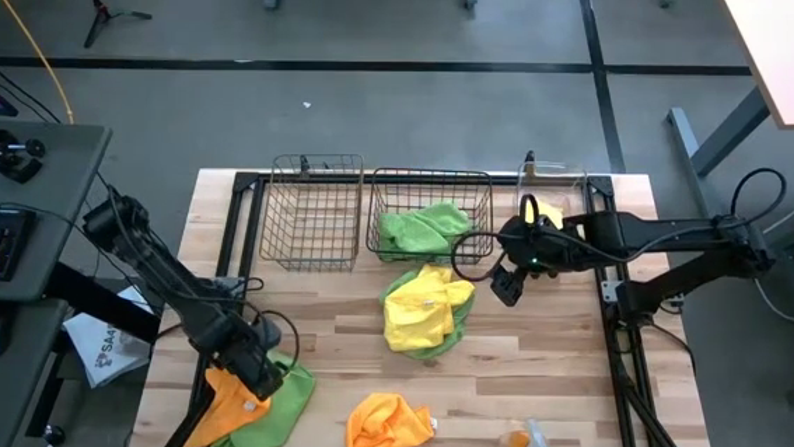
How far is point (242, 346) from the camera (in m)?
0.744
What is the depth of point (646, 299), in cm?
87.7
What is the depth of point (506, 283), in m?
0.751
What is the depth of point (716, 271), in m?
0.734
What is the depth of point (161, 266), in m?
0.691
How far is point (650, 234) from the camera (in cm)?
63.9
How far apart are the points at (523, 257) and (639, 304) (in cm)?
38.1
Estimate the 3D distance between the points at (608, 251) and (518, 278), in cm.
17.7
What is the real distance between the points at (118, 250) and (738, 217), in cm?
91.9
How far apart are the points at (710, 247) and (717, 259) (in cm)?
10.8
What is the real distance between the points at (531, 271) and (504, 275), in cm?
5.0
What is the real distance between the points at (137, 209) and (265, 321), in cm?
30.8
